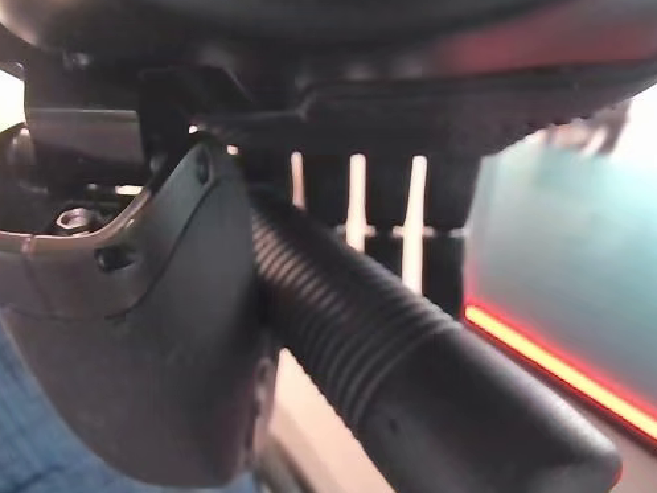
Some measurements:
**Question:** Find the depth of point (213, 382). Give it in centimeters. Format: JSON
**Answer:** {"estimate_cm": 7.4}

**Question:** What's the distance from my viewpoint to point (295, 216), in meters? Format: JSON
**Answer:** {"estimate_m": 0.095}

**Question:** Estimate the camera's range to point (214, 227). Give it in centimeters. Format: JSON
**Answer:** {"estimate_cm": 6.8}

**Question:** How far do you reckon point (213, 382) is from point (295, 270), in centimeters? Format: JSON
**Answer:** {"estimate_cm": 2.7}

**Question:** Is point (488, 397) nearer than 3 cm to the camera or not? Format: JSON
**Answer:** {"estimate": false}

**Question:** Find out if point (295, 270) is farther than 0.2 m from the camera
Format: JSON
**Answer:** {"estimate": false}

